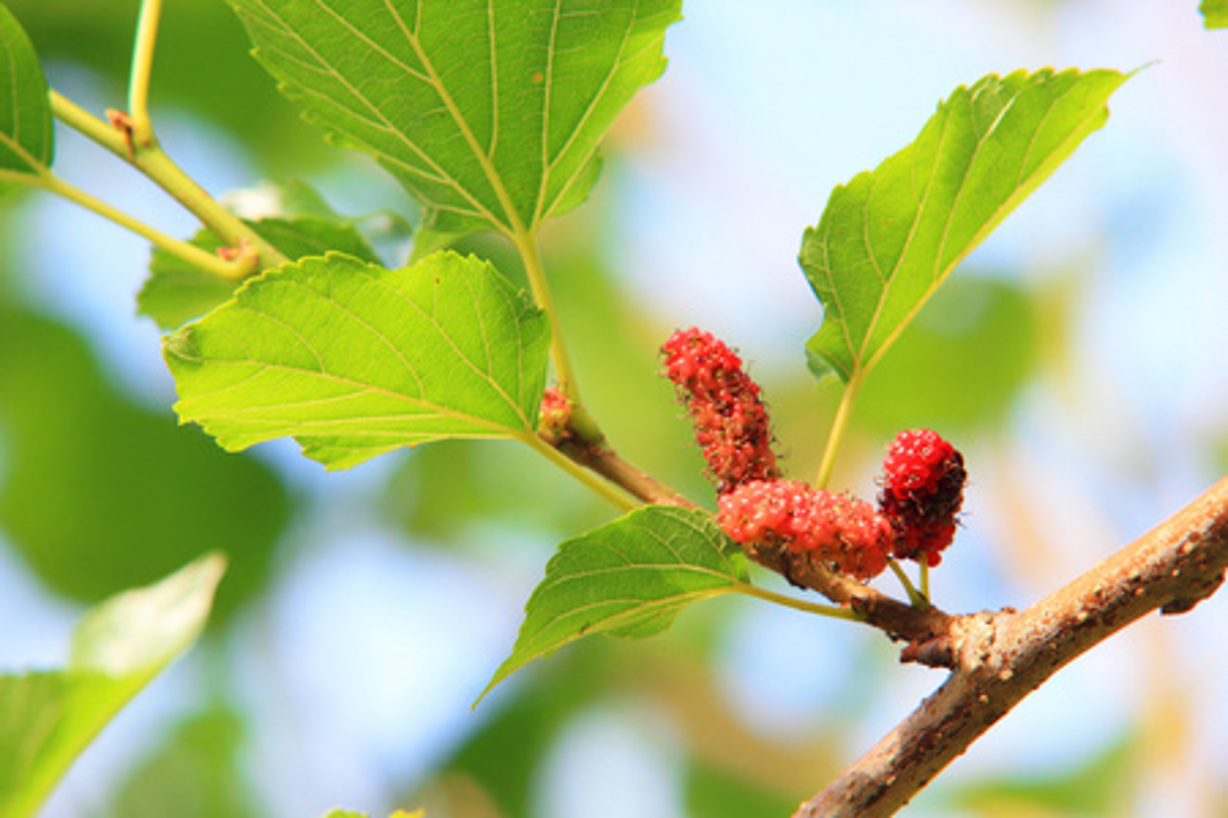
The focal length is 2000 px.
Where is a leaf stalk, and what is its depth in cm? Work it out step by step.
Position in the image: (839, 429)
Opposite edges: (820, 486), (858, 372)
Apparent size = √((858 − 820)² + (486 − 372)²) = 120 px
Real size ≈ 1.6 cm
Distance from the camera = focal length × real size ÷ apparent size = 2000 × 1.6 ÷ 120 = 26.7 cm
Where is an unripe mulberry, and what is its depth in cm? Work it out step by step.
Position in the image: (809, 524)
Opposite edges: (721, 500), (890, 546)
Apparent size = √((890 − 721)² + (546 − 500)²) = 175 px
Real size ≈ 2.1 cm
Distance from the camera = focal length × real size ÷ apparent size = 2000 × 2.1 ÷ 175 = 24.0 cm
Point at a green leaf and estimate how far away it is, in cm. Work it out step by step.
Position in the image: (364, 358)
Opposite edges: (173, 369), (547, 347)
Apparent size = √((547 − 173)² + (369 − 347)²) = 375 px
Real size ≈ 4.6 cm
Distance from the camera = focal length × real size ÷ apparent size = 2000 × 4.6 ÷ 375 = 24.5 cm
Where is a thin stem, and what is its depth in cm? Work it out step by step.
Position in the image: (170, 181)
Opposite edges: (53, 94), (285, 263)
Apparent size = √((285 − 53)² + (263 − 94)²) = 287 px
Real size ≈ 4.0 cm
Distance from the camera = focal length × real size ÷ apparent size = 2000 × 4.0 ÷ 287 = 27.9 cm
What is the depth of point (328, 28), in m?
0.25
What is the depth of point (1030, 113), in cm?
24.9
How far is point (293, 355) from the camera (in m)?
0.24
